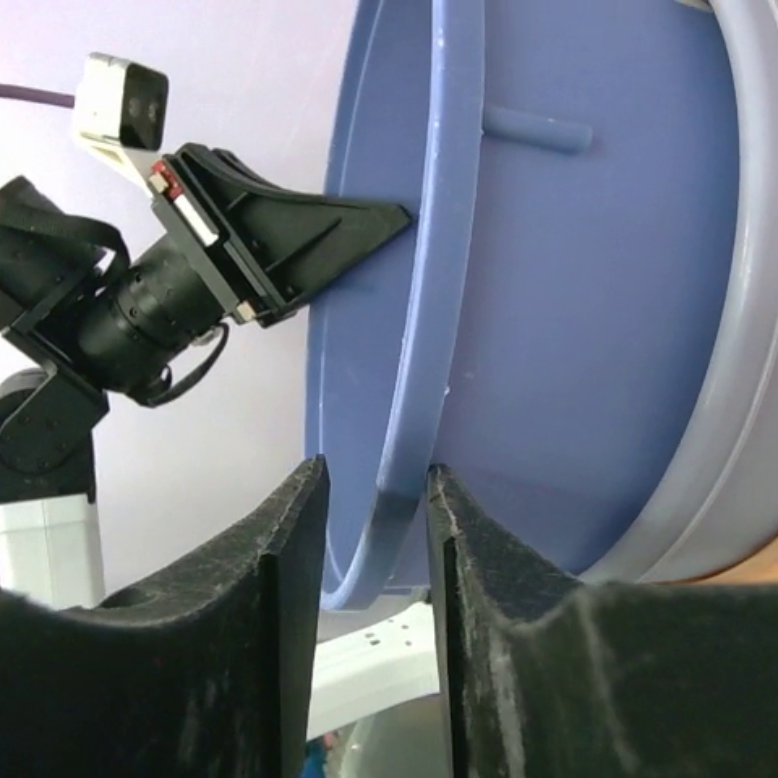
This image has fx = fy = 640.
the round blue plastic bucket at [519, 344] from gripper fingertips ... 46 millimetres
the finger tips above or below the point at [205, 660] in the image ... above
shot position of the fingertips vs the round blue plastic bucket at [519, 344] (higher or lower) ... lower
